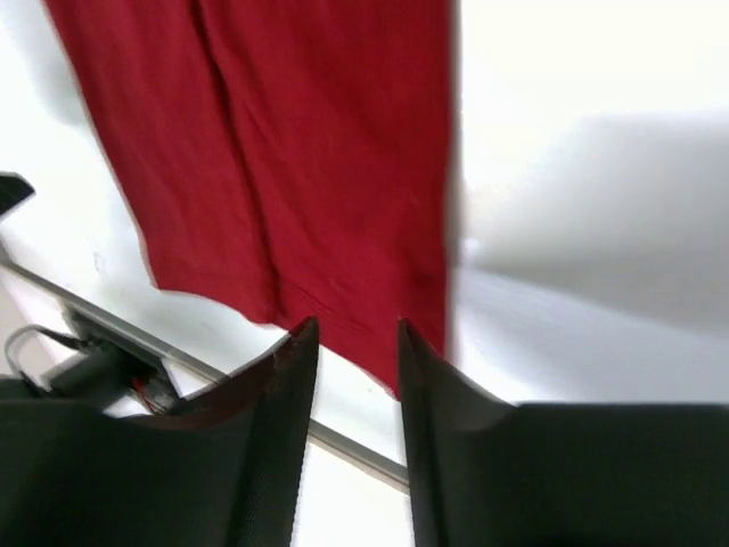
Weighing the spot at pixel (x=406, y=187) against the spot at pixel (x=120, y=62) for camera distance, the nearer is the spot at pixel (x=406, y=187).
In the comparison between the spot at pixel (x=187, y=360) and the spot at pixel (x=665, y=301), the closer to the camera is the spot at pixel (x=665, y=301).
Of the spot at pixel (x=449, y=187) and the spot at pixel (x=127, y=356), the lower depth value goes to the spot at pixel (x=449, y=187).
